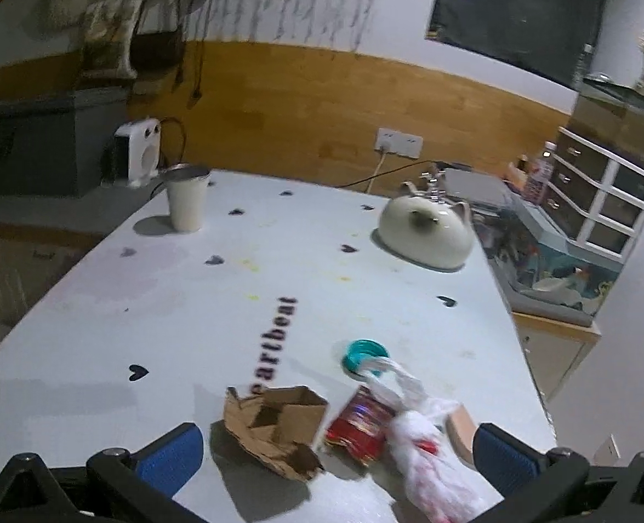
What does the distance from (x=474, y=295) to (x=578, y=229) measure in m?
0.58

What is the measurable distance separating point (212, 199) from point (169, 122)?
2.955 ft

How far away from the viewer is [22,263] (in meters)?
1.19

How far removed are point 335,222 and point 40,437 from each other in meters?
0.64

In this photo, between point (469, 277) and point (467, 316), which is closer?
point (467, 316)

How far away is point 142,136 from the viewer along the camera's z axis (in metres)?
1.36

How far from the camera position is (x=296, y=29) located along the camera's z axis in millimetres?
1326

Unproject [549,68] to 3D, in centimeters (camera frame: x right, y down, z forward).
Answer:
(85.0, -79.1, 128.3)

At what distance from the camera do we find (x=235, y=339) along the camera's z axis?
47.6 centimetres

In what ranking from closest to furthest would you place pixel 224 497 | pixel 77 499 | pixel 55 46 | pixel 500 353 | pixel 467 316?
pixel 77 499 < pixel 224 497 < pixel 500 353 < pixel 467 316 < pixel 55 46

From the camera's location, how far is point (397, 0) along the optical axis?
48.68 inches

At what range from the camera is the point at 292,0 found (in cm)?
127.2

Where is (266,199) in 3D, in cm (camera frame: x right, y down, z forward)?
(-11.8, -13.5, 86.7)

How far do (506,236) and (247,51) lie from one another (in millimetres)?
1119

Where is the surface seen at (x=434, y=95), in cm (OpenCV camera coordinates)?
(39.7, -62.3, 137.7)

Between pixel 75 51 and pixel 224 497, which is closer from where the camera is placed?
pixel 224 497

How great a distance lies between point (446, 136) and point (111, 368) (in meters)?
1.38

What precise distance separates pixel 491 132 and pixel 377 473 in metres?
1.40

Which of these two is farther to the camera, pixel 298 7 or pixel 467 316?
pixel 298 7

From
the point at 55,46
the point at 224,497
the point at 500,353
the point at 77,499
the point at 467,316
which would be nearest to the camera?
the point at 77,499

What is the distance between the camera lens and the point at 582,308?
3.567 feet

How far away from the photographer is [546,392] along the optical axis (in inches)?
48.01

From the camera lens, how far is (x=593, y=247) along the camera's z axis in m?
0.98
